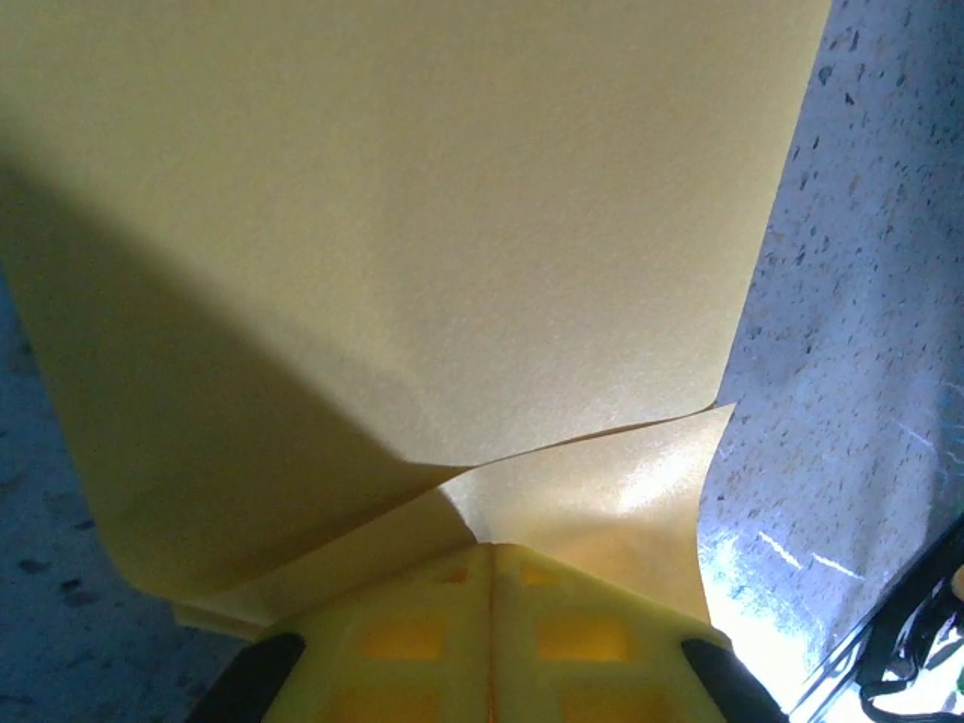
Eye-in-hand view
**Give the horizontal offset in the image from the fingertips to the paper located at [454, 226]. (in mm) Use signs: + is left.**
5

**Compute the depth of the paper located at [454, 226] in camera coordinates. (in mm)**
69

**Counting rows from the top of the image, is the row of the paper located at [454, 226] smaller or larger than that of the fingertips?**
smaller

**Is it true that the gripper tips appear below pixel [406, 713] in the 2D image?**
no

